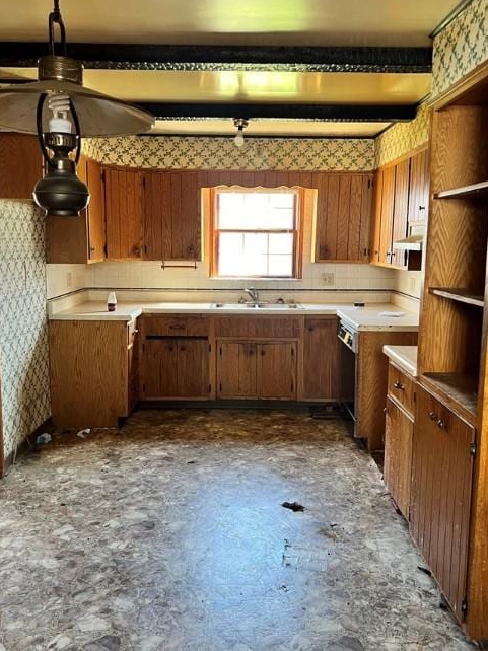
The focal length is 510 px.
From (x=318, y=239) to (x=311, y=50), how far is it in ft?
7.93

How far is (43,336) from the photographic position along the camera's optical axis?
4.02m

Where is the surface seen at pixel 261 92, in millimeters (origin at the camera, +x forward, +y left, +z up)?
(3330, -114, 1538)

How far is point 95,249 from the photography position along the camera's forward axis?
4.39 metres

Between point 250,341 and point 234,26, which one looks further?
point 250,341

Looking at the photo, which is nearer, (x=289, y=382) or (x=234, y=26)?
(x=234, y=26)

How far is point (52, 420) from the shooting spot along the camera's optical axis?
4229mm

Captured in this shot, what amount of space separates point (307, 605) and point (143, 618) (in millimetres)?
690

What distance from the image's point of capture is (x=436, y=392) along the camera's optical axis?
2263 mm

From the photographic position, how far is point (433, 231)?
2344 millimetres

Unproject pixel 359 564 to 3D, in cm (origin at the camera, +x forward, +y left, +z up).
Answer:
(250, -56, -115)

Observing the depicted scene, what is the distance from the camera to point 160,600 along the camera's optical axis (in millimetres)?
2236

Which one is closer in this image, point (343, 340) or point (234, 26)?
point (234, 26)

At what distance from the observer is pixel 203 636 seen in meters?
2.04

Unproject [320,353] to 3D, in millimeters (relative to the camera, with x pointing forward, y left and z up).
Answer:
(4654, -690, -251)

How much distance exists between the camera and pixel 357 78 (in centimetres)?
302

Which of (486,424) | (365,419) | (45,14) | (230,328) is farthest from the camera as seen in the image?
(230,328)

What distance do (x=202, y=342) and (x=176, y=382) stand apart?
0.46 meters

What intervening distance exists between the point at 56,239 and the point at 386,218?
2751 mm

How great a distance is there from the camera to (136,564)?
248 centimetres

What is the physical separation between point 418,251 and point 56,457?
9.82 feet

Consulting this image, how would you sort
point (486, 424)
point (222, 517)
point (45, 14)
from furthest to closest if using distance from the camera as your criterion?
point (222, 517) > point (45, 14) > point (486, 424)

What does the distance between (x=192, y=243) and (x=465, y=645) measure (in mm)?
3740
